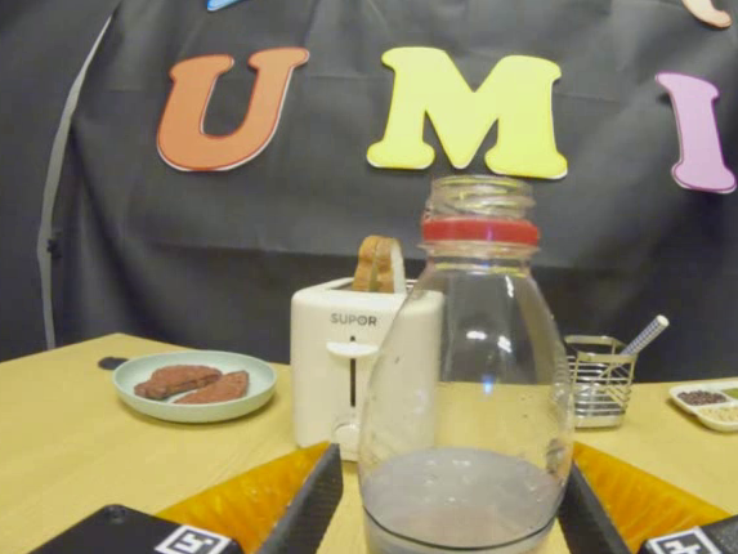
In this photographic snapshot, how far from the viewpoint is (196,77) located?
735 millimetres

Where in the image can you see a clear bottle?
(466,410)

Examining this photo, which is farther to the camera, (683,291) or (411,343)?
(683,291)

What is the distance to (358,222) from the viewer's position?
0.67 metres

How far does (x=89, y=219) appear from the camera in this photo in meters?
0.76

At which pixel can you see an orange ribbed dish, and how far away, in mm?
[242,506], 98 mm

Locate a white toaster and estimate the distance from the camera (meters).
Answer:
[350, 358], 0.305 meters

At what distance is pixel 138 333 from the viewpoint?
0.75 metres

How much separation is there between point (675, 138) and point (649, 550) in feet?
2.65

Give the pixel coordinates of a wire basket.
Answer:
(600, 382)

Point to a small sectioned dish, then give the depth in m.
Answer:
(732, 405), 0.343 m

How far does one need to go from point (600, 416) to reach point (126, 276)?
2.736 feet

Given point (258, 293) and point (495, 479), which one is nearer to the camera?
point (495, 479)

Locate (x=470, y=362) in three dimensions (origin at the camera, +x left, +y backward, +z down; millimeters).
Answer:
(-25, -101, 24)

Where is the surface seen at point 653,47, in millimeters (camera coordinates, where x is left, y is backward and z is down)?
(-554, -595, -561)

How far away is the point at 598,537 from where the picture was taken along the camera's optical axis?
0.07 meters

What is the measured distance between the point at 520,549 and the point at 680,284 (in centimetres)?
71.2

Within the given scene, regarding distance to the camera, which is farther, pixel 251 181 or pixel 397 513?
pixel 251 181

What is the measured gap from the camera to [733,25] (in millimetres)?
541

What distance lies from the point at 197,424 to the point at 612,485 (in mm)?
376

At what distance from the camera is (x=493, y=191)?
0.360ft

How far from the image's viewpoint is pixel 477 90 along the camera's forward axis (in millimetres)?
650
